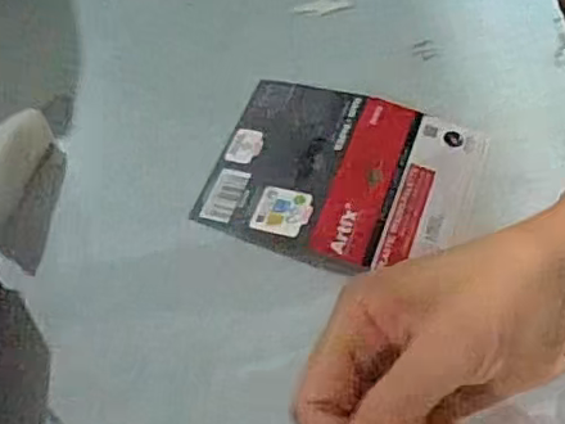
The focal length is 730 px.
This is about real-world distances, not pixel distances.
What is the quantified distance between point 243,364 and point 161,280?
0.196ft

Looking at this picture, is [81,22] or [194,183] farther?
[81,22]

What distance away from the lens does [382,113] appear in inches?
15.53

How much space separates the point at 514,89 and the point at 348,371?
22.9cm

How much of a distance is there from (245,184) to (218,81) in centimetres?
7.5

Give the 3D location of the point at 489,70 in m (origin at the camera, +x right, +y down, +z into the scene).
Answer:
(0.120, -0.082, 0.419)

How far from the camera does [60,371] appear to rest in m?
0.326

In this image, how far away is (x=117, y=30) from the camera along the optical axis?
44.5cm

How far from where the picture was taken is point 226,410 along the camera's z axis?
0.314 m

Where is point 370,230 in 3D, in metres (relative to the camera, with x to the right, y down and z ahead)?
(0.043, 0.009, 0.356)

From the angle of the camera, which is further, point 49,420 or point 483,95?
point 483,95

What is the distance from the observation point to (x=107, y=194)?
38.1 centimetres

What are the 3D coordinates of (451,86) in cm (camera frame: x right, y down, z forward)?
(9.5, -7.1, 41.0)

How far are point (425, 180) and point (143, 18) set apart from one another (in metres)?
0.201

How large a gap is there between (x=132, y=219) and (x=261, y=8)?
0.525 ft

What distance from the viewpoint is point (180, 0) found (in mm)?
451

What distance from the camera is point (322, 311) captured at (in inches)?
13.29

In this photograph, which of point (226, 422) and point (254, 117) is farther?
point (254, 117)

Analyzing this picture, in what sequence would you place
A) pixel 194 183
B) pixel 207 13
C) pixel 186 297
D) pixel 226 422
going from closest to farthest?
pixel 226 422, pixel 186 297, pixel 194 183, pixel 207 13

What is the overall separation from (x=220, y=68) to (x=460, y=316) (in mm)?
246

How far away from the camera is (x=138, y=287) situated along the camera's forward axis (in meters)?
0.353

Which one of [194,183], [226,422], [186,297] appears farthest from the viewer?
[194,183]

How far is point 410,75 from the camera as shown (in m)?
0.416
